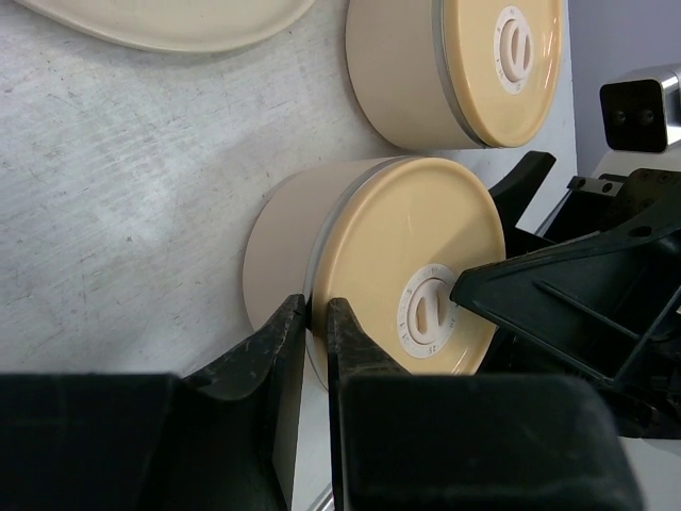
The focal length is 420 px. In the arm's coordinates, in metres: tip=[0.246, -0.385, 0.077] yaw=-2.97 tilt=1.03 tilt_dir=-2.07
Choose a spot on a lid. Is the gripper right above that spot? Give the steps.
Lid: at (502, 47)
Where the gripper would land: (256, 290)
Error right in the picture: about 0.118 m
Error up in the picture: about 0.113 m
Picture right, in the arm's axes = (cos(yaw), sin(yaw)) = (cos(-2.97), sin(-2.97)) = (-0.985, -0.171)
Picture up, in the arm's axes = (-sin(yaw), cos(yaw)) = (0.171, -0.985)
Move = error right * picture right + error up * picture up = 0.118 * (-0.985, -0.171) + 0.113 * (0.171, -0.985) = (-0.097, -0.131) m
Target = tip + move = (0.246, -0.385) + (-0.097, -0.131) = (0.149, -0.516) m
Distance to move = sqrt((-0.097)^2 + (-0.131)^2) = 0.163 m
Lined up (within 0.02 m)? 0.163 >= 0.02, so no
